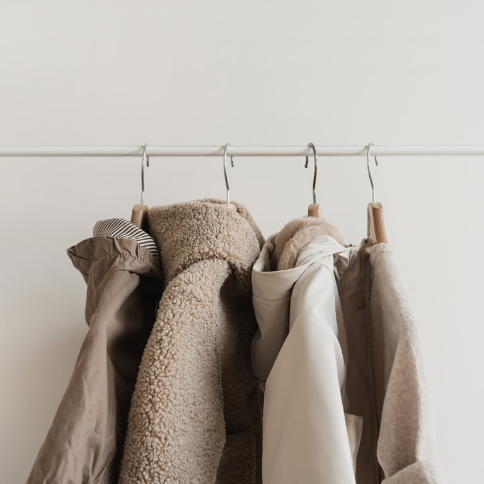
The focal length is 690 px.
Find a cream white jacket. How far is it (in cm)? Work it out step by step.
Pixel: (302, 369)
Opposite edges: (274, 235), (310, 483)
Apparent span = sqrt((310 - 274)^2 + (483 - 235)^2) = 251 px
Real span: about 28.8 cm
Distance from the camera = focal length * real span / apparent span = 690 * 28.8 / 251 = 79.2 cm
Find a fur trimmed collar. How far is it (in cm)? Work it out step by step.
Pixel: (300, 239)
Opposite edges: (275, 254), (328, 222)
Apparent span = sqrt((328 - 275)^2 + (254 - 222)^2) = 62 px
Real span: about 8.2 cm
Distance from the camera = focal length * real span / apparent span = 690 * 8.2 / 62 = 91.3 cm
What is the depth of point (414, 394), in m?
0.761
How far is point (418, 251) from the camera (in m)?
1.315
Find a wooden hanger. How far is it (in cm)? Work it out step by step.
Pixel: (375, 210)
Opposite edges: (368, 144), (377, 243)
Apparent span = sqrt((377 - 368)^2 + (243 - 144)^2) = 99 px
Real span: about 14.0 cm
Distance from the camera = focal length * real span / apparent span = 690 * 14.0 / 99 = 97.6 cm
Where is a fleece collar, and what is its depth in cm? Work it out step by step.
Pixel: (205, 236)
Opposite edges: (148, 227), (261, 245)
Apparent span = sqrt((261 - 148)^2 + (245 - 227)^2) = 114 px
Real span: about 14.8 cm
Distance from the camera = focal length * real span / apparent span = 690 * 14.8 / 114 = 89.6 cm
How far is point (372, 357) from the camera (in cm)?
93.6
